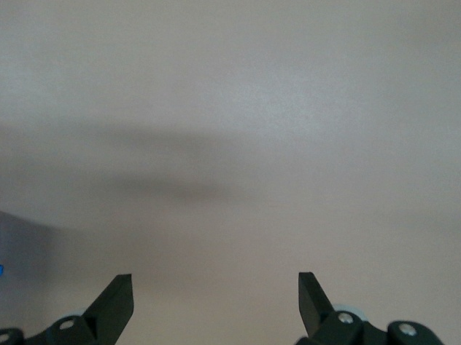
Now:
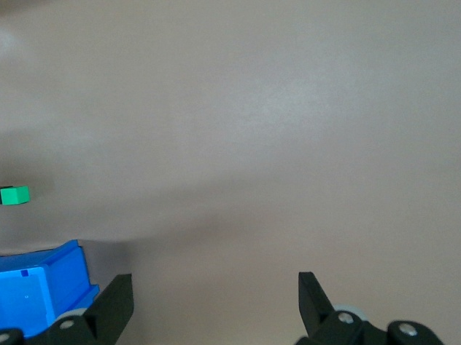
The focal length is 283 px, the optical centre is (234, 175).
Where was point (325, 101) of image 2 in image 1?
[328, 147]
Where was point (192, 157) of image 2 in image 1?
[159, 158]
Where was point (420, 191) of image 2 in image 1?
[388, 271]
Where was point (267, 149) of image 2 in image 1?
[247, 177]
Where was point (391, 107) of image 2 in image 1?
[392, 177]
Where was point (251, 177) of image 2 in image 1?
[219, 201]
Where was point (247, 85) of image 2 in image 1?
[249, 99]
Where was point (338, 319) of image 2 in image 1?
on the gripper
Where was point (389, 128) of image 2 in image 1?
[382, 198]
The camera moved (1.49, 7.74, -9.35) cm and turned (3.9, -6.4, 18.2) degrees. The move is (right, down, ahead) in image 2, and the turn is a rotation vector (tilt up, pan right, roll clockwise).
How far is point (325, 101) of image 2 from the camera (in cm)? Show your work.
Match in image 1: (328, 147)
Lens distortion: small
Corrected for the turn = (328, 147) rotated by (-3.9, 6.4, -18.2) degrees = (352, 131)
Disparity in y = 131 − 101 = 30 px
Pixels from centre = 131 − 175 = -44 px
Depth = (focal length × move down − pixels from centre × move ahead) / disparity = (283 × 7.74 − (-44) × (-9.35)) / 30 = (2190.42 − 411.4) / 30 = 1779.02 / 30 = 59.3 cm
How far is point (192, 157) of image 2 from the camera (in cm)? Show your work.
Match in image 1: (159, 158)
Lens distortion: small
Corrected for the turn = (159, 158) rotated by (-3.9, 6.4, -18.2) degrees = (193, 196)
Disparity in y = 196 − 157 = 39 px
Pixels from centre = 196 − 175 = 21 px
Depth = (focal length × move down − pixels from centre × move ahead) / disparity = (283 × 7.74 − 21 × (-9.35)) / 39 = (2190.42 − (-196.35)) / 39 = 2386.77 / 39 = 61.2 cm
